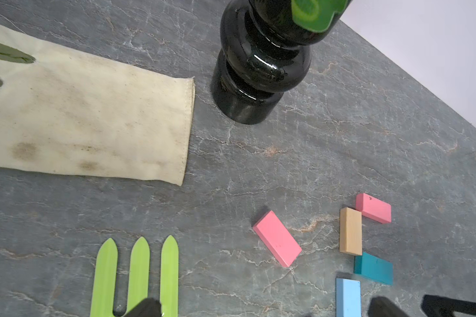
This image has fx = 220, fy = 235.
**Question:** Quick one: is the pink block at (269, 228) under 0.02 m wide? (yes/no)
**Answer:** No

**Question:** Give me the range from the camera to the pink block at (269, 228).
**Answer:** Approx. 26.0 cm

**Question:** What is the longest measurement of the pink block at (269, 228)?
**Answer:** Approx. 6.1 cm

